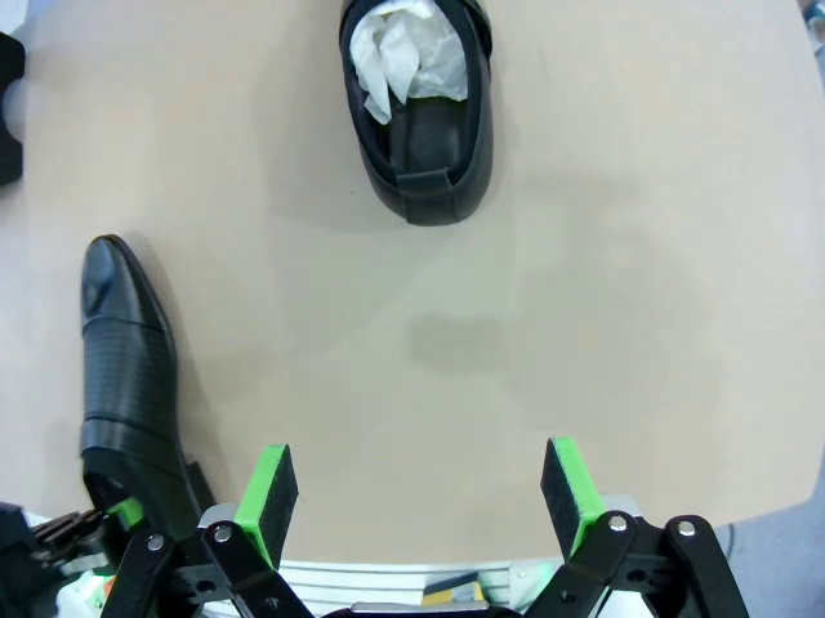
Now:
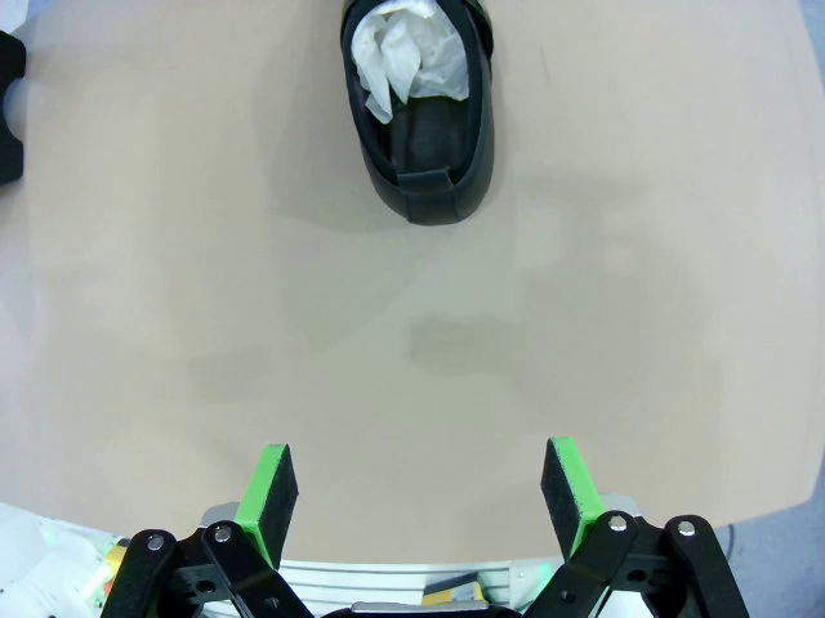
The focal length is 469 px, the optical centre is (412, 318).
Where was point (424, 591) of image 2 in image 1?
[424, 591]
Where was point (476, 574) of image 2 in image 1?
[476, 574]
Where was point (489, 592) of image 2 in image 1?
[489, 592]
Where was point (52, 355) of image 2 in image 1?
[51, 356]
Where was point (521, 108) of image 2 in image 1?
[520, 109]
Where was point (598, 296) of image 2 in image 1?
[598, 297]
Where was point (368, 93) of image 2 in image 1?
[366, 94]
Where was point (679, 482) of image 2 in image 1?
[679, 482]
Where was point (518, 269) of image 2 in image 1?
[517, 270]
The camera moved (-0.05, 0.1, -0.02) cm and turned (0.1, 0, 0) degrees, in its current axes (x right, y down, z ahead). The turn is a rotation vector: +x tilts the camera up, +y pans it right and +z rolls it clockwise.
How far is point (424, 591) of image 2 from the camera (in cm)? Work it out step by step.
In image 1: (424, 591)
Lens distortion: too large to triangulate
Estimated depth ≈ 51.8 cm
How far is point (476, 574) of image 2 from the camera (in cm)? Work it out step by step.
In image 1: (476, 574)
Lens distortion: too large to triangulate
Estimated depth ≈ 50.0 cm
